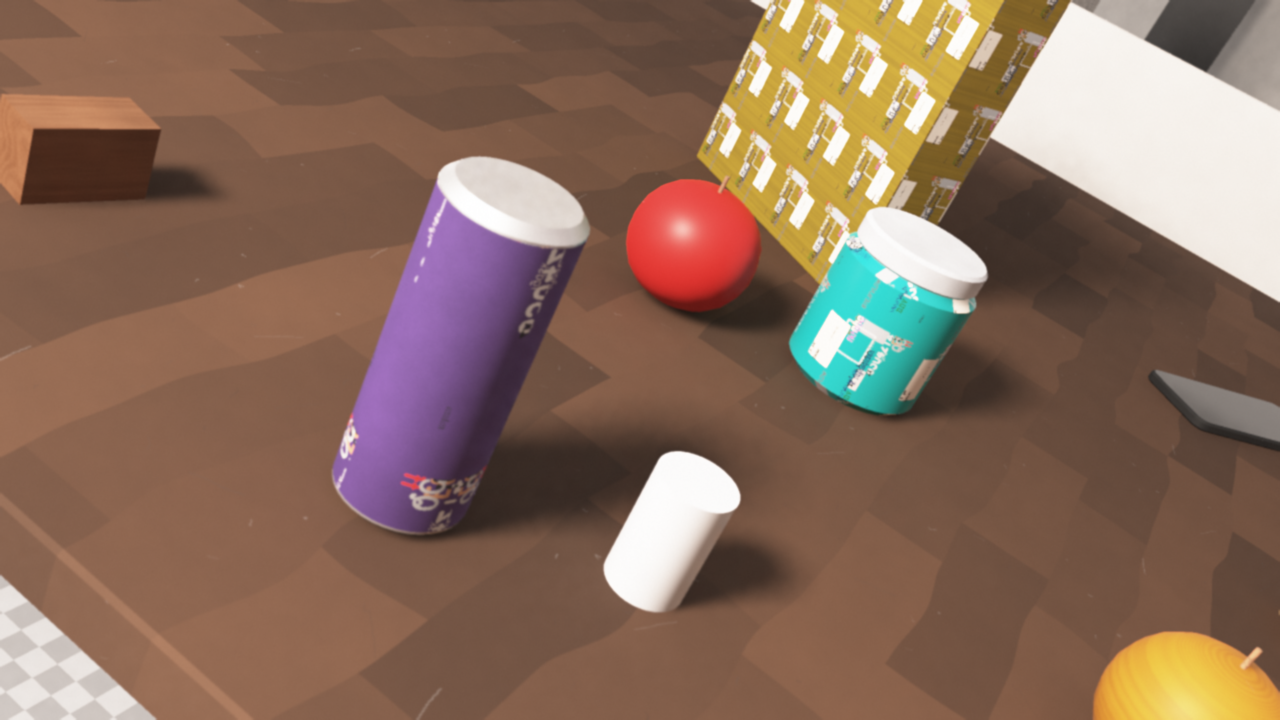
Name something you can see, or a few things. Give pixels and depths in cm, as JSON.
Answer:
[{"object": "block", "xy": [75, 148], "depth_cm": 50.8}, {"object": "can", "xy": [458, 343], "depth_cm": 38.7}]

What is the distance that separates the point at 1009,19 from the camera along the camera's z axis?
714 mm

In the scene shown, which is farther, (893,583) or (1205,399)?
(1205,399)

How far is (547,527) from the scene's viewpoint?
0.471 m

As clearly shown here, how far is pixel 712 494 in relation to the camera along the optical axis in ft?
1.445

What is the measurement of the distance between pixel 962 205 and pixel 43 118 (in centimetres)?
86.5

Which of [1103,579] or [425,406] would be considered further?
[1103,579]

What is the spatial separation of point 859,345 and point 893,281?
0.135 ft

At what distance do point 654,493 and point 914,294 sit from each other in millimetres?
257

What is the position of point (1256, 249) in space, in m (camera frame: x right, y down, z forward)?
(0.720, -0.129, 1.376)

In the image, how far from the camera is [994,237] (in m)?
1.101

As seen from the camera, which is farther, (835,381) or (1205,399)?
(1205,399)

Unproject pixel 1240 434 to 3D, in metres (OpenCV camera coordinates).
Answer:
(0.458, 0.057, 0.899)

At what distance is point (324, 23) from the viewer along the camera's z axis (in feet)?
2.760

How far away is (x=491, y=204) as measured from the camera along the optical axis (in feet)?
1.219

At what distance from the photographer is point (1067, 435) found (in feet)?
2.537

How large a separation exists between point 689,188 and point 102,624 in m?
0.396

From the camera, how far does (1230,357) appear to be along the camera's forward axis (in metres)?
1.092
